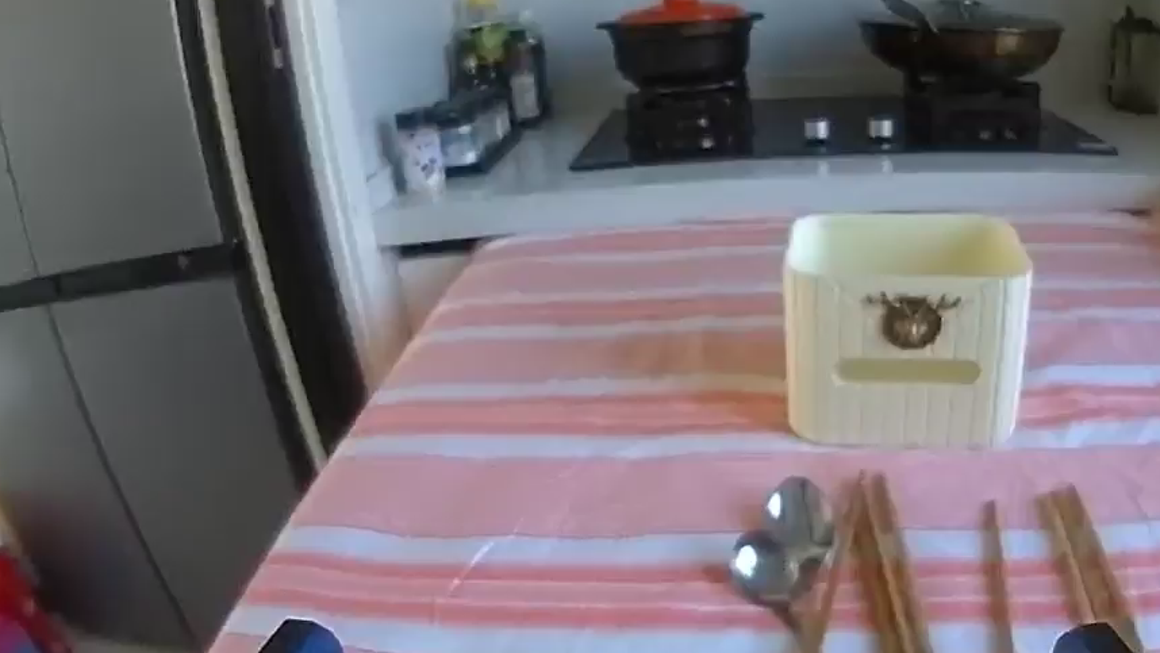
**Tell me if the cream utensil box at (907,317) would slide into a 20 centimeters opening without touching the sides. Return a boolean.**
True

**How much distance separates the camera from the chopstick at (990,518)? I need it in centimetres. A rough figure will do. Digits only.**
49

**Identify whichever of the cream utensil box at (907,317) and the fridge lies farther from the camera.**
fridge

